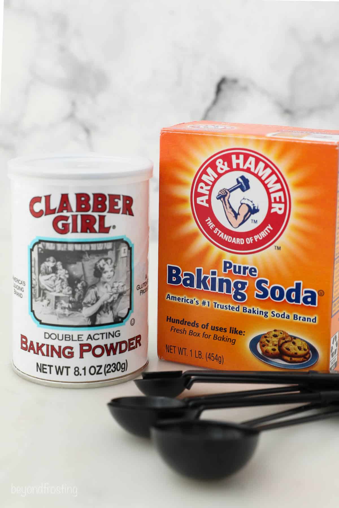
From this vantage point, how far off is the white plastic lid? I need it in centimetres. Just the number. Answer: 50.5
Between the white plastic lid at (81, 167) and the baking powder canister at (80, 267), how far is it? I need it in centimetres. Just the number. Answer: 5.9
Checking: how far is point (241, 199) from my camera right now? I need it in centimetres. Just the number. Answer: 49.4
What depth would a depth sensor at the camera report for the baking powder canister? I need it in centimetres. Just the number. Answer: 47.3
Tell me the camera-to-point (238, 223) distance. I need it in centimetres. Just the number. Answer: 49.7
